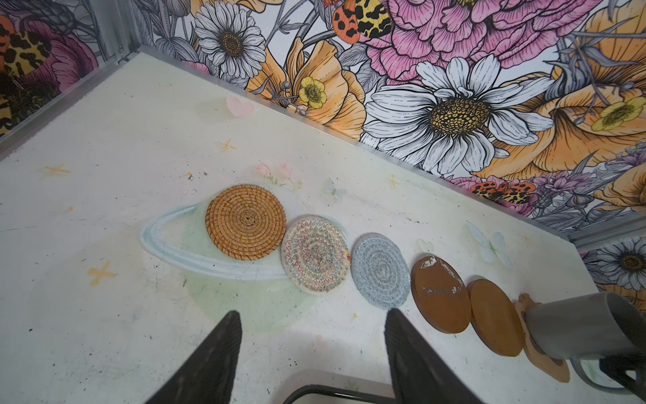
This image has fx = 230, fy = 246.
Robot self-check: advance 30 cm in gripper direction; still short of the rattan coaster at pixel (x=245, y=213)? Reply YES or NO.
NO
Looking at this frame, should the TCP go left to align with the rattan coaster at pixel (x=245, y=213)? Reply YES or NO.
YES
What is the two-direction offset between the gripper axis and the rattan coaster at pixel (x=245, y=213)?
9.4 cm to the left, 7.9 cm down
